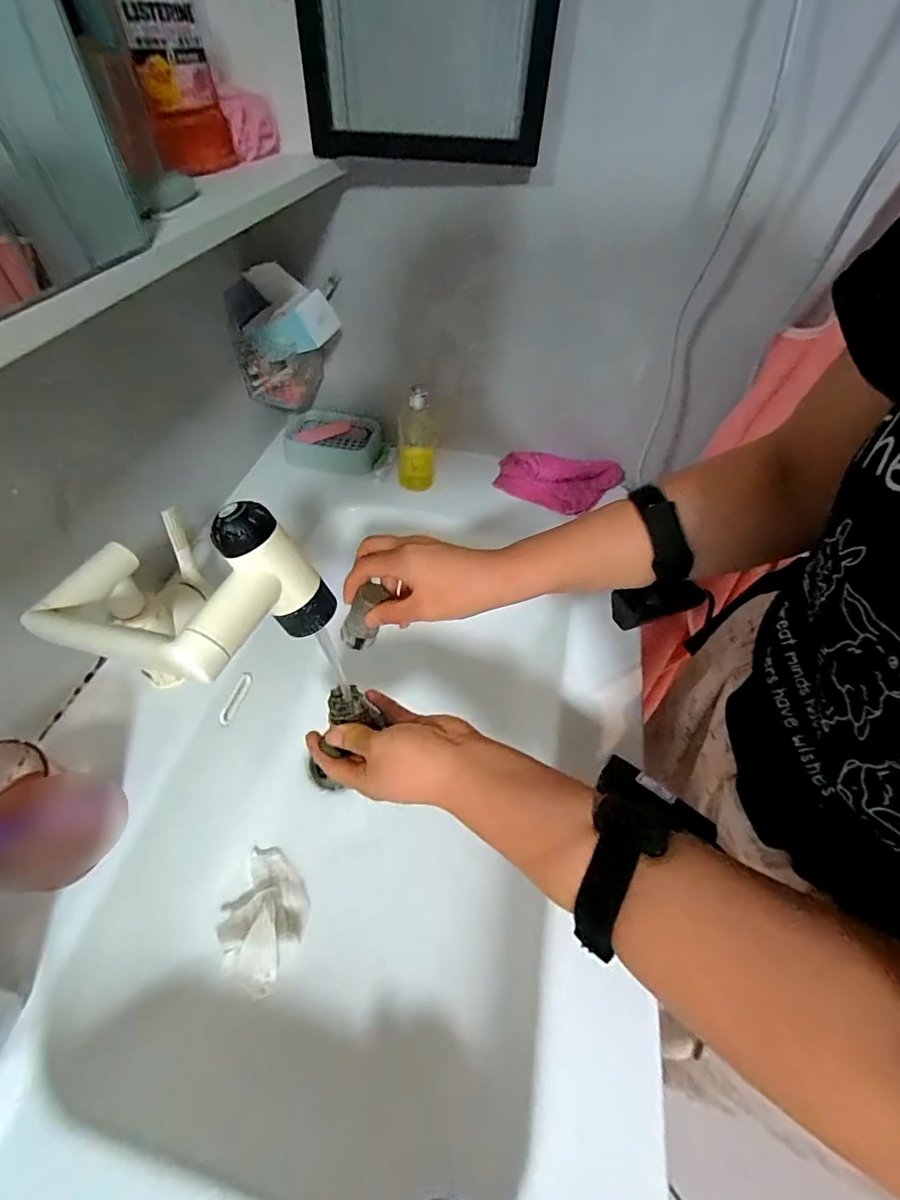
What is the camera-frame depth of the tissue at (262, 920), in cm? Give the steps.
Edge pixels: (293, 865), (232, 974)
Physical span across the view ≈ 10.9 cm
Span in pixels = sqrt((293 - 232)^2 + (974 - 865)^2) = 125 px
Focal length ≈ 490 px
Distance = focal length * physical span / span in pixels = 490 * 10.9 / 125 = 42.7 cm
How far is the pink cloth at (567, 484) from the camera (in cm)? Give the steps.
Edge pixels: (498, 469), (621, 484)
Physical span across the view ≈ 16.5 cm
Span in pixels = sqrt((621 - 498)^2 + (484 - 469)^2) = 124 px
Distance = focal length * physical span / span in pixels = 490 * 16.5 / 124 = 65.2 cm
